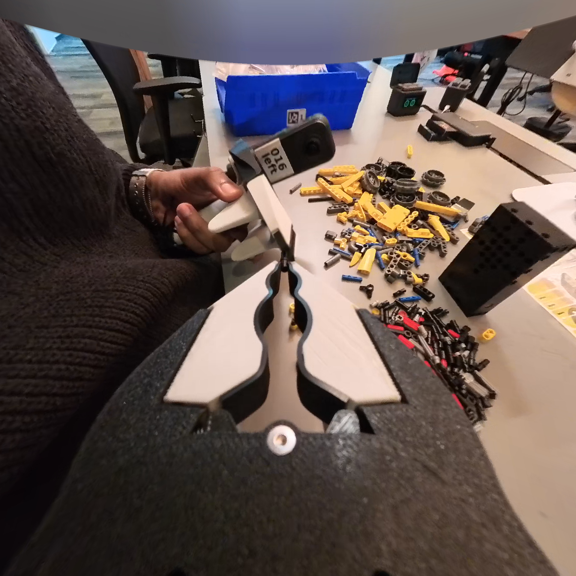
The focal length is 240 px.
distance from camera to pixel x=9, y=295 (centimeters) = 12.6
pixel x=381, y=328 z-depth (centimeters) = 8.8
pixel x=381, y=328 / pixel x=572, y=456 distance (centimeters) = 24.4
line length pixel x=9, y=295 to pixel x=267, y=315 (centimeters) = 13.8
